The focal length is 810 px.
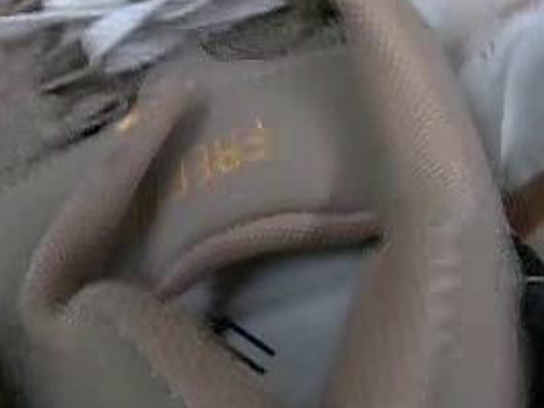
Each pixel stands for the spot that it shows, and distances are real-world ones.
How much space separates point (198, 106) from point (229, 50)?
0.015m

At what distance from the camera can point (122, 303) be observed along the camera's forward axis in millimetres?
82

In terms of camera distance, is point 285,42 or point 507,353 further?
point 285,42

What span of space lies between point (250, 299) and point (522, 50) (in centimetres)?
10.4

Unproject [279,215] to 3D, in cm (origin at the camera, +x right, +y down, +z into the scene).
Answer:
(0.1, 0.1, 9.4)

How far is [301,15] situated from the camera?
0.375ft

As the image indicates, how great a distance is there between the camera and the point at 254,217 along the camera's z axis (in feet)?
0.311

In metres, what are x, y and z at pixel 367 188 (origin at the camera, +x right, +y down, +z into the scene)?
(0.010, -0.002, 0.092)

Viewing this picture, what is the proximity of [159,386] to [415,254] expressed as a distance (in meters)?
0.029

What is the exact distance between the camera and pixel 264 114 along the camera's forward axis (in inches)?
3.99

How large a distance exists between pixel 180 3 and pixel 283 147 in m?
0.035

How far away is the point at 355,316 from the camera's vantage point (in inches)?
3.20

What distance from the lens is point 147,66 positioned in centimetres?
12.0

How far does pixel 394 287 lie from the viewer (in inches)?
3.21

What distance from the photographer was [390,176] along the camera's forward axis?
90 mm
